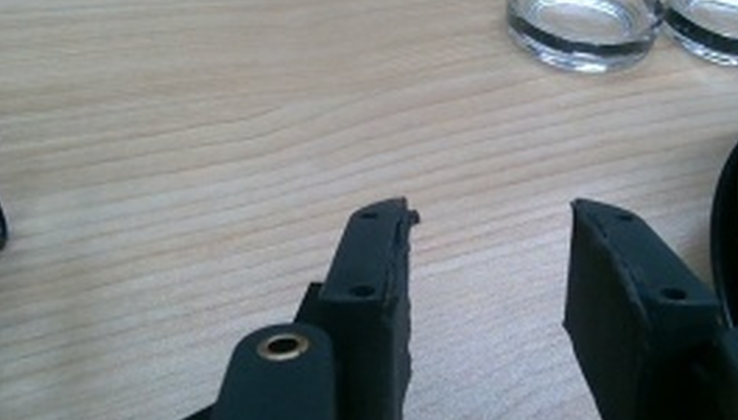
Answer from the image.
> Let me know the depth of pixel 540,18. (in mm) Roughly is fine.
207
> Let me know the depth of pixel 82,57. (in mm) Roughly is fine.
219
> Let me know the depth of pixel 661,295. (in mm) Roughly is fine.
66
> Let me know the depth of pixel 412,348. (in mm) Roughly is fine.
136
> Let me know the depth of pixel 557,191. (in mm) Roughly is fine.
171
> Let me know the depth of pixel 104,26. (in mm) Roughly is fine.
234
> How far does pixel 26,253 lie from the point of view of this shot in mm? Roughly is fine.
158
